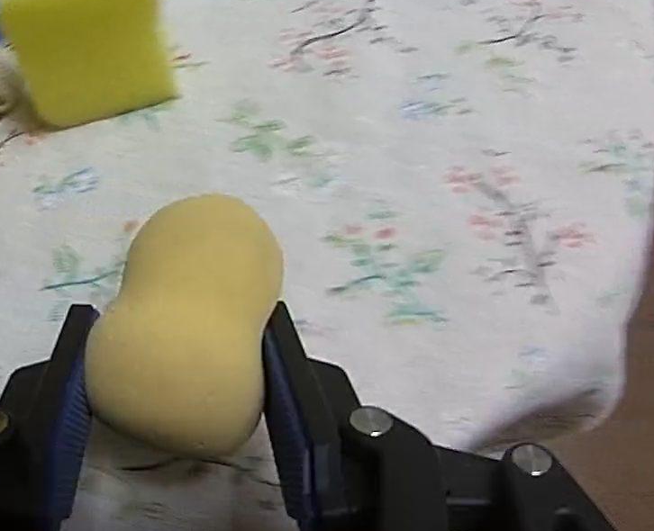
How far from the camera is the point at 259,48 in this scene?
203 mm

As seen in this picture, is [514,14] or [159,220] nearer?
[159,220]

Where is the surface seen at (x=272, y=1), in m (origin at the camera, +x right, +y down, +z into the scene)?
(-0.019, -0.111, 0.215)

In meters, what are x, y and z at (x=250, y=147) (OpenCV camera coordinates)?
(-0.026, -0.040, 0.184)

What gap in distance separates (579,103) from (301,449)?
0.190 m

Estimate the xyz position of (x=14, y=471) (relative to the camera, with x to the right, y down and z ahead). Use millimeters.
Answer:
(-42, 31, 66)

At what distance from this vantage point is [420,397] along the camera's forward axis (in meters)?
0.156

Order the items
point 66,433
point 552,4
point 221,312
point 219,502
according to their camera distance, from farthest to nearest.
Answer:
1. point 552,4
2. point 219,502
3. point 221,312
4. point 66,433

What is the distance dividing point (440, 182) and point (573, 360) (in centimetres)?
7.7

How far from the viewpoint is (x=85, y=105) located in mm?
174

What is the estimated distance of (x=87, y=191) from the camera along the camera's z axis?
0.171 meters

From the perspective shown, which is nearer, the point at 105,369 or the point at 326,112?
the point at 105,369

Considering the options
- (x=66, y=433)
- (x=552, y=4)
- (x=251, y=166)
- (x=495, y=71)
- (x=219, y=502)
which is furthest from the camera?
(x=552, y=4)

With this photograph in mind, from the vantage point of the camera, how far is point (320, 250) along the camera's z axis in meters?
0.171

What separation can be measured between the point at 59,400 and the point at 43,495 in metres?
0.019

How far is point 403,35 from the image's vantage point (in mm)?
212

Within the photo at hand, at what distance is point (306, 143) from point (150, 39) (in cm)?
6.3

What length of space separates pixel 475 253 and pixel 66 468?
0.450ft

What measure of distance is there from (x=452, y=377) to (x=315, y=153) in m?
0.086

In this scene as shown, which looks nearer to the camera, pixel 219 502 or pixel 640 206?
pixel 219 502

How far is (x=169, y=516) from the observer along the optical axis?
135mm

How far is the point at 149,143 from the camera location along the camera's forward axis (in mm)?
181

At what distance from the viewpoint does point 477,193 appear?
0.607 feet
